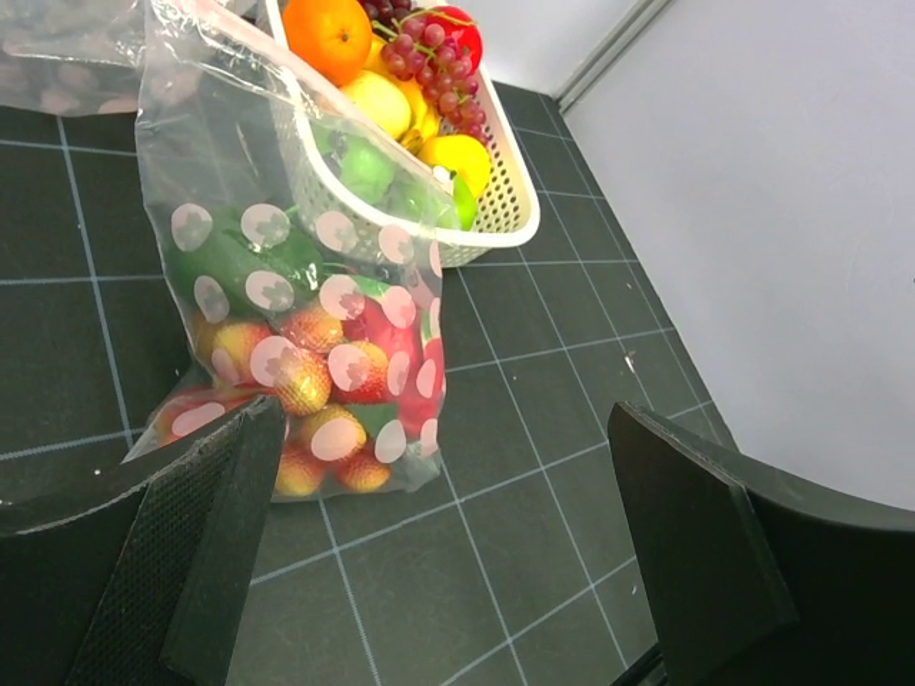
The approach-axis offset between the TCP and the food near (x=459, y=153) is 0.406 m.
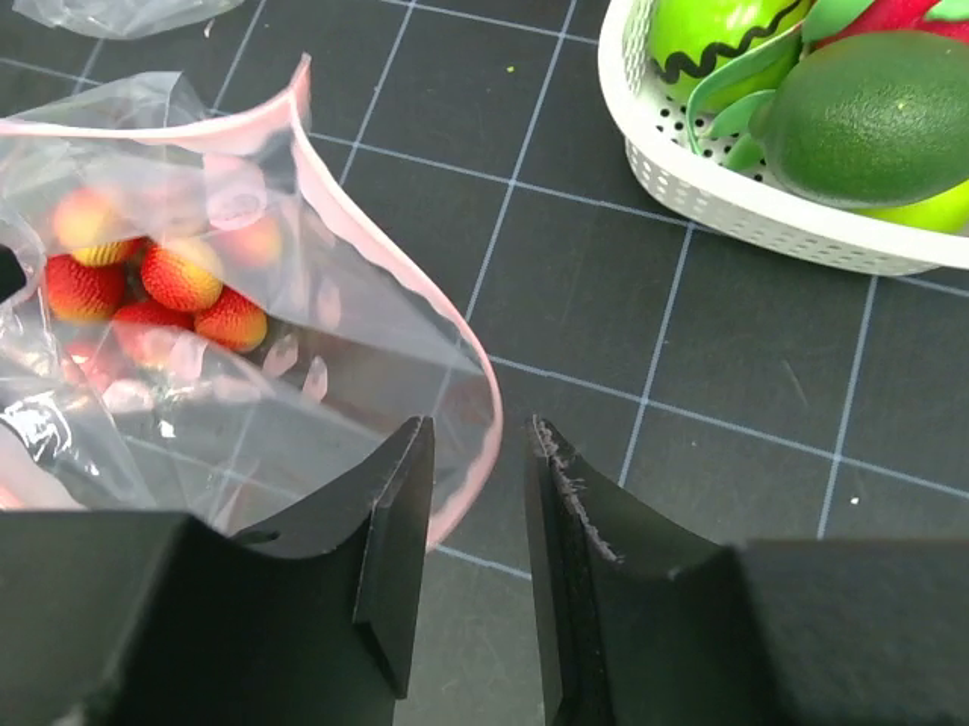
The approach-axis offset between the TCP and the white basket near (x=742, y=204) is 0.134 m.
